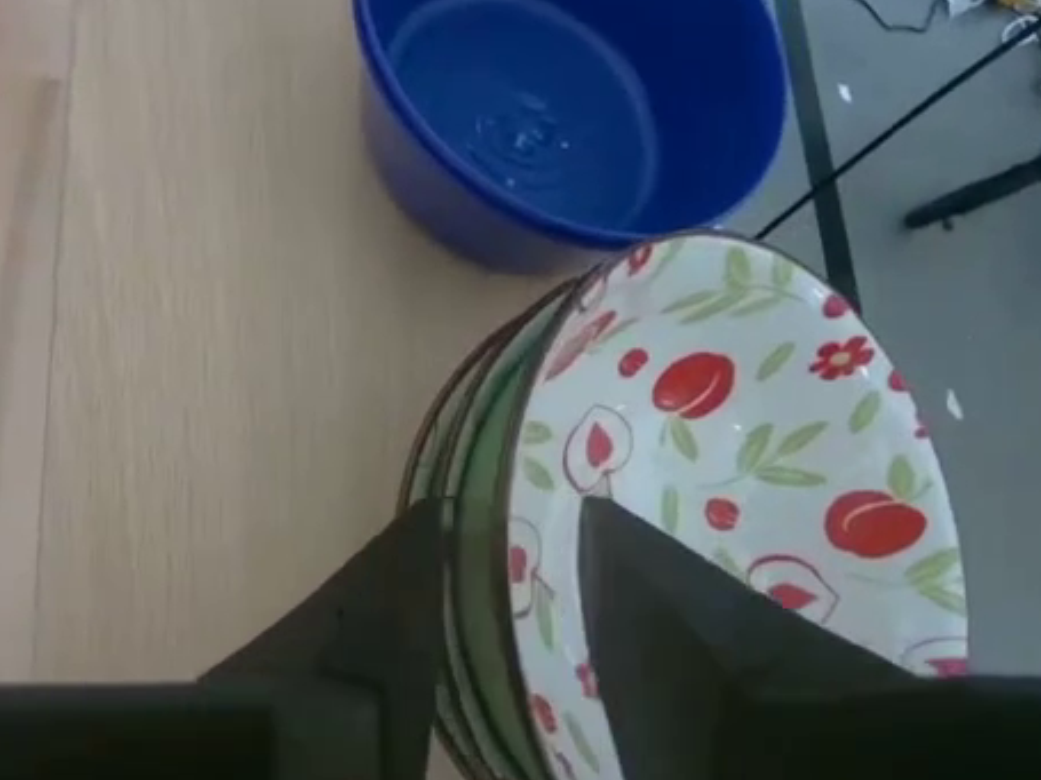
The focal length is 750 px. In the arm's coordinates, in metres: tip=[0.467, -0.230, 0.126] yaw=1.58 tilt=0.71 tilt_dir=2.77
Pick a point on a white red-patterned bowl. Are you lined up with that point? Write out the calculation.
White red-patterned bowl: at (719, 408)
Spot straight below the gripper: (386, 572)
Gap right in the image ~ 0.064 m
Gap up in the image ~ 0.034 m
Image right, in the arm's axes = (cos(yaw), sin(yaw)) = (cos(1.58), sin(1.58)) = (-0.009, 1.000)
Image up, in the arm's axes = (-sin(yaw), cos(yaw)) = (-1.000, -0.009)
Move = gap right * image right + gap up * image up = 0.064 * (-0.009, 1.000) + 0.034 * (-1.000, -0.009) = (-0.035, 0.064) m
Goal = tip + move = (0.467, -0.230) + (-0.035, 0.064) = (0.432, -0.166) m
Length of the move = sqrt((-0.035)**2 + 0.064**2) = 0.073 m
Lined up (within 0.02 m)? 0.073 >= 0.02, so no
